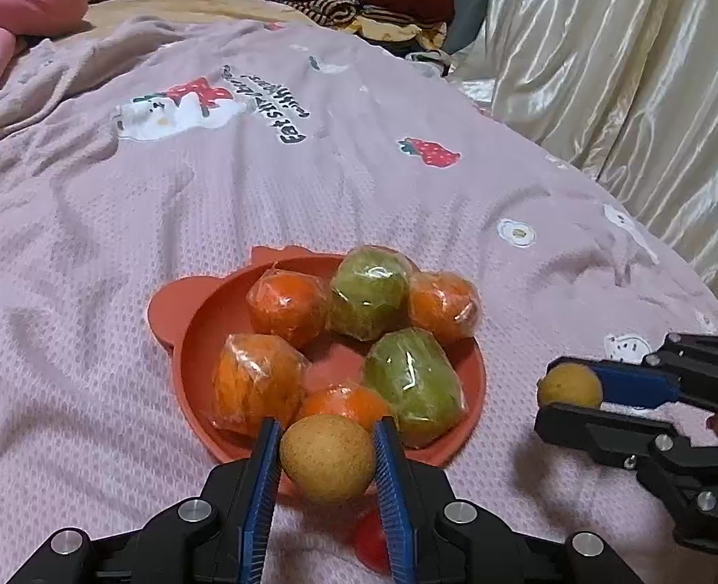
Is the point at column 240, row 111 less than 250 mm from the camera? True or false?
false

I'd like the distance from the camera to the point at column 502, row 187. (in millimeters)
377 mm

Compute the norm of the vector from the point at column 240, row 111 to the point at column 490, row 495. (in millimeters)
397 mm

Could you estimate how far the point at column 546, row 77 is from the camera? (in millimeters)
1276 mm

